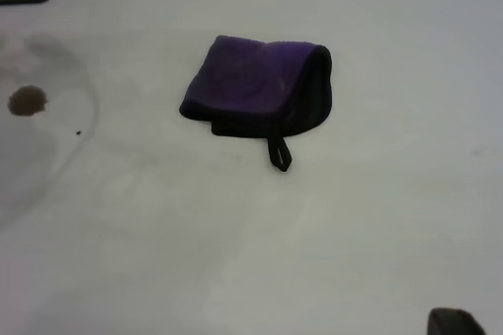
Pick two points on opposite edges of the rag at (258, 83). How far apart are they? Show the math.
Actual size ≈ 13.6 cm
Opposite edges: (206, 55), (323, 120)
Size in pixels = √((323 - 206)² + (120 - 55)²) = 134 px
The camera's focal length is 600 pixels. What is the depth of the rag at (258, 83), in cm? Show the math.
Distance = focal length · actual size / size in pixels = 600 · 13.6 / 134 = 60.9 cm
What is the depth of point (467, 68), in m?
0.60
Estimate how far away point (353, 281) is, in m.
0.49
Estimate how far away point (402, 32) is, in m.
0.63
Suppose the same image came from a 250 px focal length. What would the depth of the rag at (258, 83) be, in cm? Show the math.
Distance = focal length · actual size / size in pixels = 250 · 13.6 / 134 = 25.4 cm
